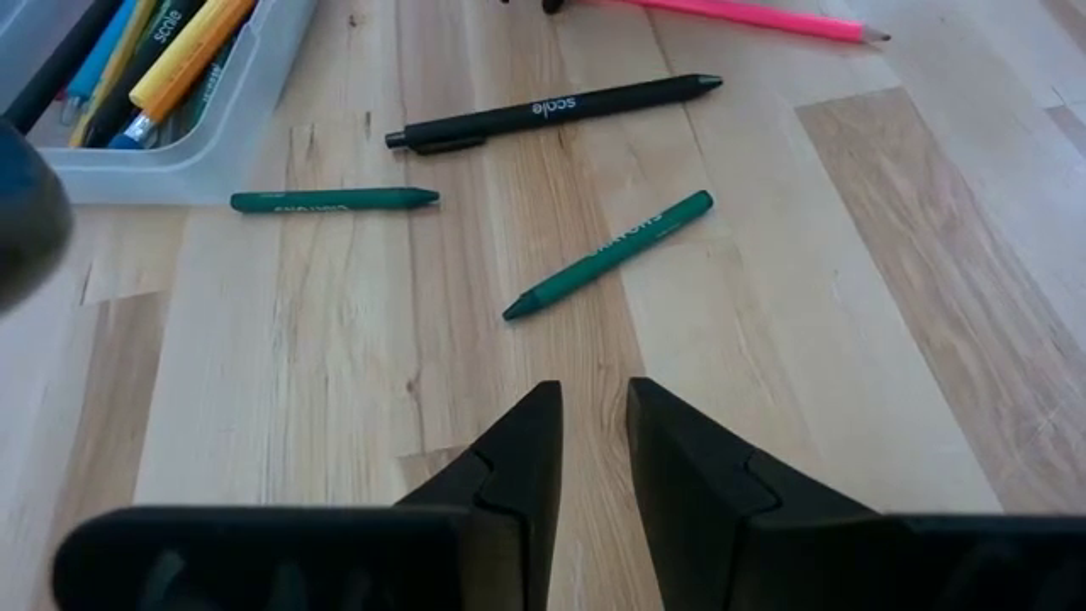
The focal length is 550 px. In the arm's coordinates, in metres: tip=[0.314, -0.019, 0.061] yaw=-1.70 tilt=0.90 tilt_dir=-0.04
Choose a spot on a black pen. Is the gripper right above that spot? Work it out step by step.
Black pen: pixel (552, 109)
Going straight down, the gripper lands at: (605, 488)
Offset right in the image ≈ -0.014 m
Offset up in the image ≈ 0.152 m
Image right, in the arm's axes = (cos(yaw), sin(yaw)) = (cos(-1.70), sin(-1.70)) = (-0.129, -0.992)
Image up, in the arm's axes = (-sin(yaw), cos(yaw)) = (0.992, -0.129)
Move = offset right × image right + offset up × image up = -0.014 × (-0.129, -0.992) + 0.152 × (0.992, -0.129) = (0.153, -0.006) m
Target = tip + move = (0.314, -0.019) + (0.153, -0.006) = (0.467, -0.025) m
Distance to move = √(0.153² + (-0.006)²) = 0.153 m
Lined up (within 0.02 m)? 0.153 ≥ 0.02, so no
